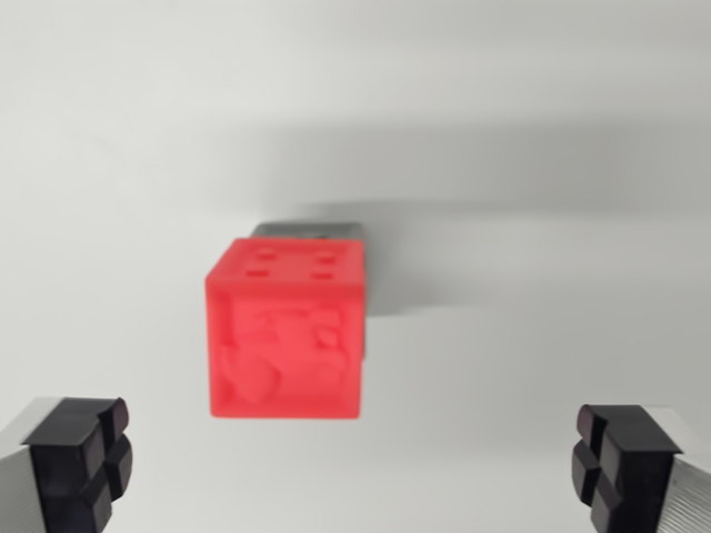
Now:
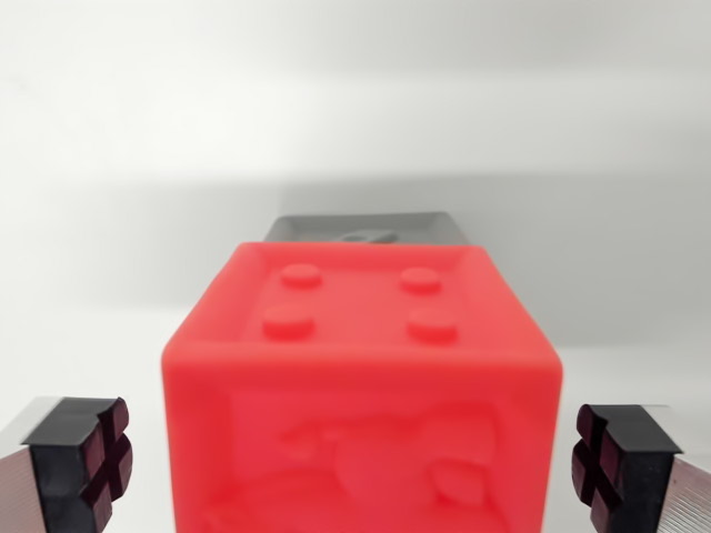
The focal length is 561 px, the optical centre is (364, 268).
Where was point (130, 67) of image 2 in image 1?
[171, 135]
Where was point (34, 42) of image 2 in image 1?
[115, 119]
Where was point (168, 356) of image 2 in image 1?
[206, 279]
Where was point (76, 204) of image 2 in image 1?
[135, 215]
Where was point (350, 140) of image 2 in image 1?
[301, 179]
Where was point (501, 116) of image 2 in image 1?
[390, 166]
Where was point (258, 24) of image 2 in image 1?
[247, 112]
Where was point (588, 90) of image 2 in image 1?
[439, 153]
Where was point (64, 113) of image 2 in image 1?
[131, 161]
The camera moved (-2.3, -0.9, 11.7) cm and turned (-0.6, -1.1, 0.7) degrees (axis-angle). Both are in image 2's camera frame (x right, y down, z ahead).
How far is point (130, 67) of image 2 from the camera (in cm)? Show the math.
In image 1: (171, 135)
Lens distortion: small
Corrected for the turn = (171, 135) rotated by (0.6, 1.1, -0.7) degrees = (181, 132)
Disparity in y = 132 - 67 = 65 px
Pixels from centre = 132 - 268 = -136 px
Depth = (focal length * move down - pixels from centre * move ahead) / disparity = (561 * (-0.9) - (-136) * 11.7) / 65 = (-504.9 - (-1591.2)) / 65 = 1086.3 / 65 = 16.7 cm
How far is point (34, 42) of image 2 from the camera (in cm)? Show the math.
In image 1: (115, 119)
Lens distortion: small
Corrected for the turn = (115, 119) rotated by (0.6, 1.1, -0.7) degrees = (125, 117)
Disparity in x = 125 - 34 = 91 px
Pixels from centre = 125 - 364 = -239 px
Depth = (focal length * move right - pixels from centre * move ahead) / disparity = (561 * (-2.3) - (-239) * 11.7) / 91 = (-1290.3 - (-2796.3)) / 91 = 1506 / 91 = 16.5 cm
